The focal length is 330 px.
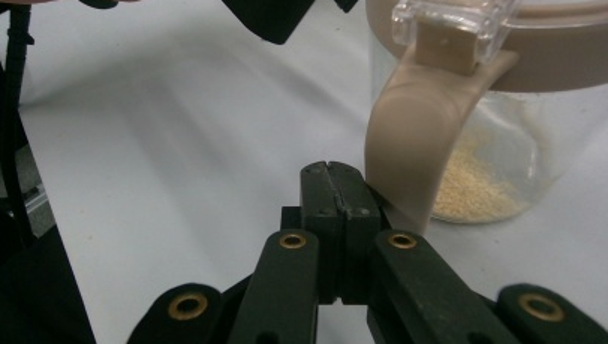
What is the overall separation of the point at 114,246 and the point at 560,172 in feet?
0.698

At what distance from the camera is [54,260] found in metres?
0.248

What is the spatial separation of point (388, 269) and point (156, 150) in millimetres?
175

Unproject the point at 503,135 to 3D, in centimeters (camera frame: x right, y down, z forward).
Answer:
(9.5, -1.8, 15.5)

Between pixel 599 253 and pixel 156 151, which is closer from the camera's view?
pixel 599 253

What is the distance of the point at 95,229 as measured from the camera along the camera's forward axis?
174 mm

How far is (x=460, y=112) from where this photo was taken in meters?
0.085

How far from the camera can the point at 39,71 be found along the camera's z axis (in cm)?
27.6

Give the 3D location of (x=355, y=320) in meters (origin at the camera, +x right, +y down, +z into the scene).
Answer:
(0.020, 0.057, 0.124)

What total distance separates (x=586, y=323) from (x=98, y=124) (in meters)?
0.258

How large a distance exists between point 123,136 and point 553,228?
23.6cm

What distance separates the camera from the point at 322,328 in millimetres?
125

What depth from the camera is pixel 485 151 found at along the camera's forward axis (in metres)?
0.152

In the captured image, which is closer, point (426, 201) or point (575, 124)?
point (426, 201)

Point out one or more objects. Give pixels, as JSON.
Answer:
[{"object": "tan latch", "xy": [411, 144]}]

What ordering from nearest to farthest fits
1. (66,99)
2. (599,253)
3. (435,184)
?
(435,184) < (599,253) < (66,99)

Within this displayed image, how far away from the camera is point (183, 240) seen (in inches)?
6.29

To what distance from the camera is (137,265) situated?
157mm
